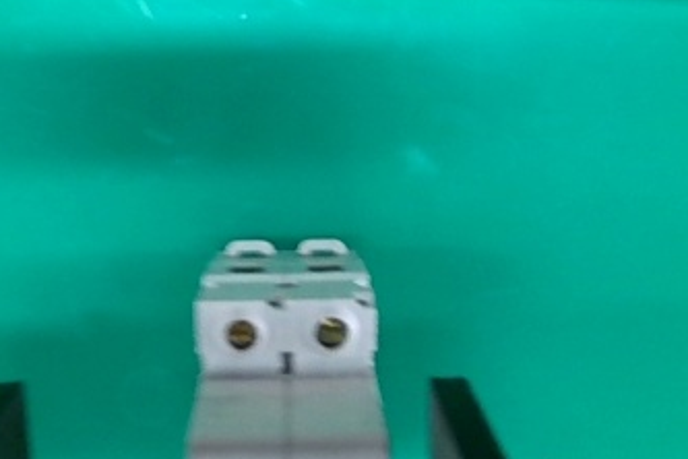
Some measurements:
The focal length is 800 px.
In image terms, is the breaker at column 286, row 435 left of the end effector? Nope
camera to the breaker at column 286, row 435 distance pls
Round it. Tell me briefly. 14 cm.
